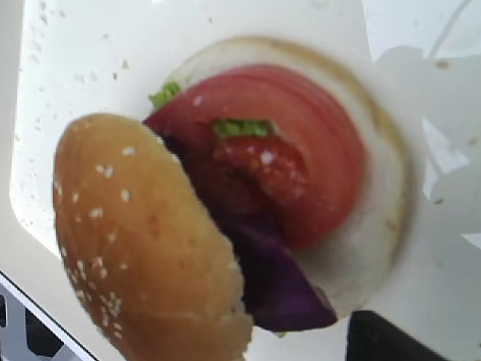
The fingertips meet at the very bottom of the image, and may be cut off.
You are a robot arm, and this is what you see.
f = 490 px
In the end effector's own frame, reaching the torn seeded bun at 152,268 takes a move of 0.5 centimeters to the left, 1.9 centimeters up and 0.6 centimeters forward.
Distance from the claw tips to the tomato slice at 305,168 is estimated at 5.9 centimeters.
